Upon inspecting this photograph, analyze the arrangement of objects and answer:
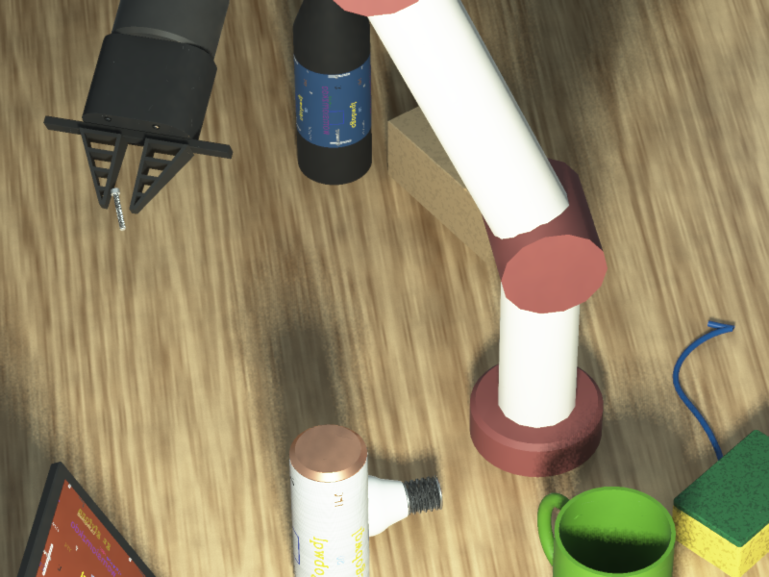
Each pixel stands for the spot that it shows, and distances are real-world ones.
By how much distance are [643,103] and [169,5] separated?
23.65 inches

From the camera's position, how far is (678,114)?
8.635 ft

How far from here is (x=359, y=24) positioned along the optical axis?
248.2 cm

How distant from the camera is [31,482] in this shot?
234.6cm

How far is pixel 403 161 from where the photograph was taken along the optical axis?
2550 millimetres

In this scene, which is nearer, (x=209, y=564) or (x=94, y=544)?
(x=94, y=544)

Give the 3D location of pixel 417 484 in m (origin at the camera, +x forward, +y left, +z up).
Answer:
(2.300, -0.024, -0.139)

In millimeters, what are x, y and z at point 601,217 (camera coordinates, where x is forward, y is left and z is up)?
(2544, -171, 56)

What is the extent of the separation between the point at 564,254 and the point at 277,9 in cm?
61.5

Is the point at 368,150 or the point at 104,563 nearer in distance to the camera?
the point at 104,563

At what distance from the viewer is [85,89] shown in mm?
2661

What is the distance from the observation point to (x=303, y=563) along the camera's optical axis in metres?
2.237

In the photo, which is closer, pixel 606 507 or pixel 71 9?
pixel 606 507

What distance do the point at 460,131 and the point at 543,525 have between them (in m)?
0.296

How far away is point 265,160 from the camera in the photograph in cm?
259.7

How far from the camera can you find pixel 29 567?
2.039 m

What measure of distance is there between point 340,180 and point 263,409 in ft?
0.832
